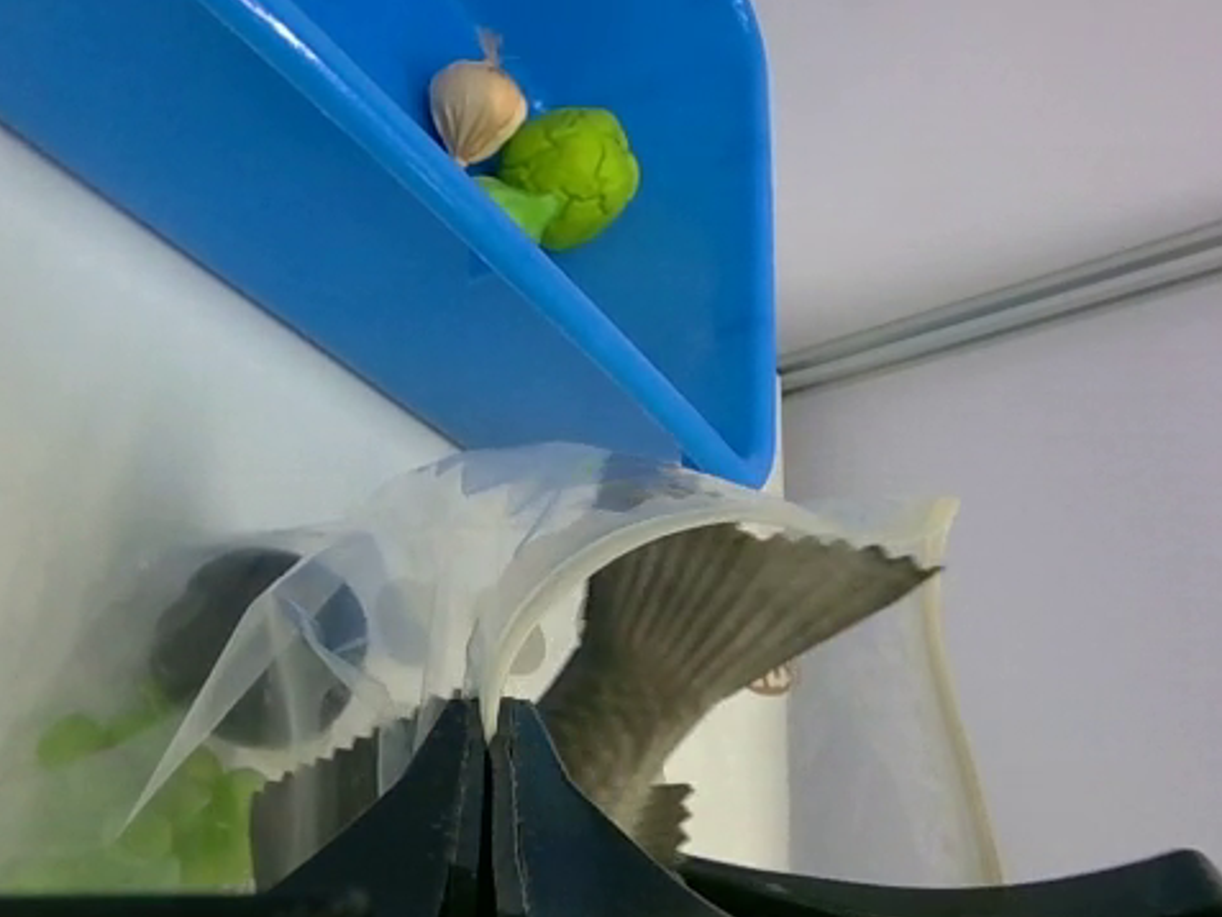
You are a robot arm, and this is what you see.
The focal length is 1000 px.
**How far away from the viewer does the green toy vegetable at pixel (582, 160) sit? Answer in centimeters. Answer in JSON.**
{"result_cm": 50.1}

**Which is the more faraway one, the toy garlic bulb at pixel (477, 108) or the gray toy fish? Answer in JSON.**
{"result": "toy garlic bulb"}

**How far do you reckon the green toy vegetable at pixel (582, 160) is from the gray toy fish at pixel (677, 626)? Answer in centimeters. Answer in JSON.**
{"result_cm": 39.0}

